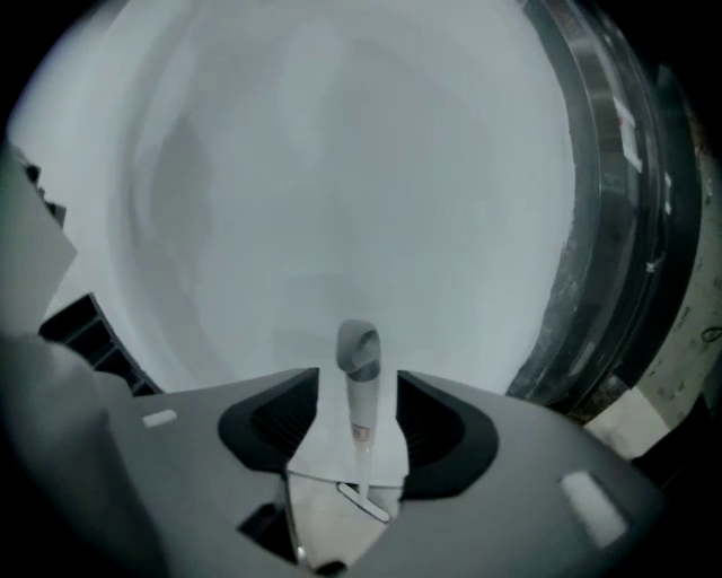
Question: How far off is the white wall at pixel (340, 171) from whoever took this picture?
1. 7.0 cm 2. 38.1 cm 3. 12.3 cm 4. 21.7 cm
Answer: 3

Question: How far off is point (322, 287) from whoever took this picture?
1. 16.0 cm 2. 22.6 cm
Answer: 1

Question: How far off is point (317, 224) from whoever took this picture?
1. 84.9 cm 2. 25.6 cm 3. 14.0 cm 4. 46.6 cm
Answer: 3

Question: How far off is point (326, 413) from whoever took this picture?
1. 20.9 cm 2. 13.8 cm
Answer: 1

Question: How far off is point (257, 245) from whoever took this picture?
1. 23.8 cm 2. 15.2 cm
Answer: 2

